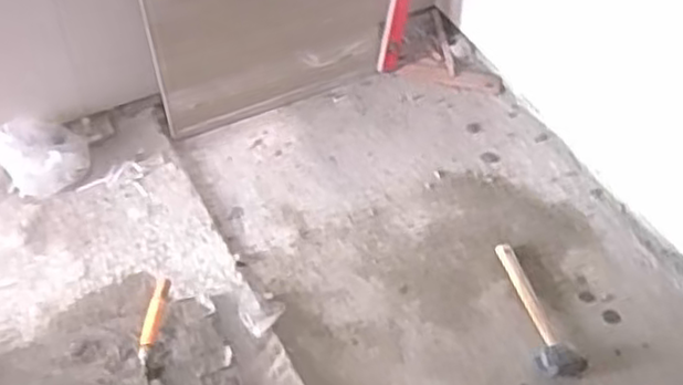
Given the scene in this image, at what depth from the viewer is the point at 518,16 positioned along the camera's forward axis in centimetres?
229.4

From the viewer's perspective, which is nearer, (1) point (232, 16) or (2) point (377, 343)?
(2) point (377, 343)

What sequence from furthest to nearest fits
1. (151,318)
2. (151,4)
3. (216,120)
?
(216,120) > (151,4) > (151,318)

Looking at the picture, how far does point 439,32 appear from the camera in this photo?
7.913ft

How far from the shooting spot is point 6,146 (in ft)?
6.329

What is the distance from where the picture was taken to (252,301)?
170.0 centimetres

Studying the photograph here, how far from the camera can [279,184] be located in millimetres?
2033

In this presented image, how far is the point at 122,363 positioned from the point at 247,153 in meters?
0.691

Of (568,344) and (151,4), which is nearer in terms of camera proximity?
(568,344)

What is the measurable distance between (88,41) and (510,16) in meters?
1.180

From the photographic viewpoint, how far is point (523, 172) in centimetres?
204.6

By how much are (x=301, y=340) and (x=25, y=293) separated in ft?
2.044

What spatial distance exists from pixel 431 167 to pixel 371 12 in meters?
0.479

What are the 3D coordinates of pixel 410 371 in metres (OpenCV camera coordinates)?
(0.142, 0.371, 1.623)

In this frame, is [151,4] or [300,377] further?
[151,4]

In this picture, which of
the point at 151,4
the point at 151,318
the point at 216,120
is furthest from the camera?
the point at 216,120

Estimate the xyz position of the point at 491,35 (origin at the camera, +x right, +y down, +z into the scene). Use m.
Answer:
(0.437, -0.457, 2.364)

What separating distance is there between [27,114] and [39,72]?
11.9 centimetres

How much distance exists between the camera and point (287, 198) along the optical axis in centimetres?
201.3

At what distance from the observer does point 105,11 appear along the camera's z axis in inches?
75.06

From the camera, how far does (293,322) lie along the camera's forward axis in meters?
1.690

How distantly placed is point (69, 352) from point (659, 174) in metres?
1.404

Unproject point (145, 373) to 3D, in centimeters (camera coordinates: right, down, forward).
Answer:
(-39.6, 36.5, 154.7)
